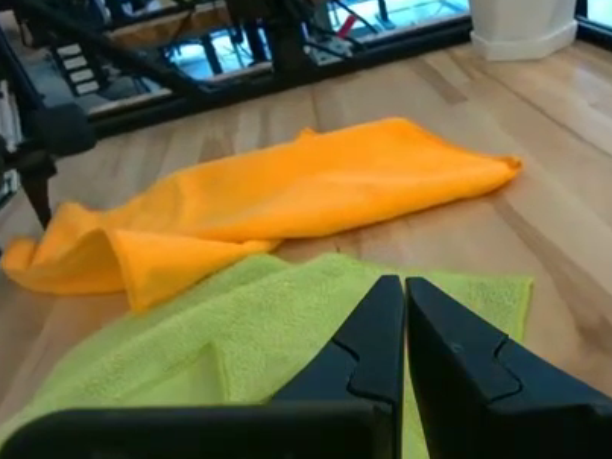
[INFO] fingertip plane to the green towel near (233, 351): 13.9 centimeters
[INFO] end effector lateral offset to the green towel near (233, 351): 8.6 centimeters left
